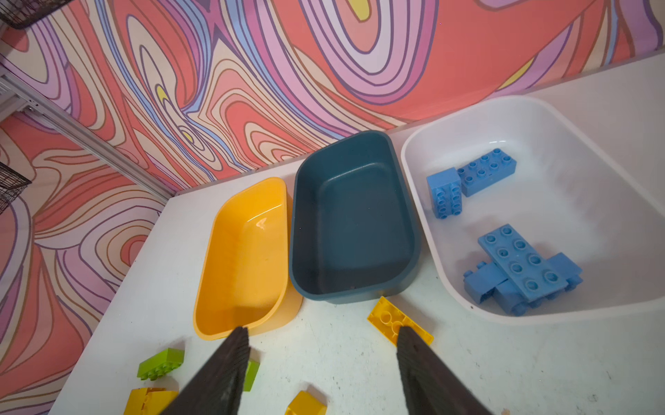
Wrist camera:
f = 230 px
**Question:** If the arm must stay on the far side of the yellow lego at (386, 317) from the blue lego at (493, 167), which side of the yellow lego at (386, 317) should it be on, right or left? Format: JSON
**Answer:** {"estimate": "left"}

**Question:** If the robot grabbed at the view's centre and missed the blue lego at (493, 167), which way should the next attempt move, right or left? Format: JSON
**Answer:** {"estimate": "right"}

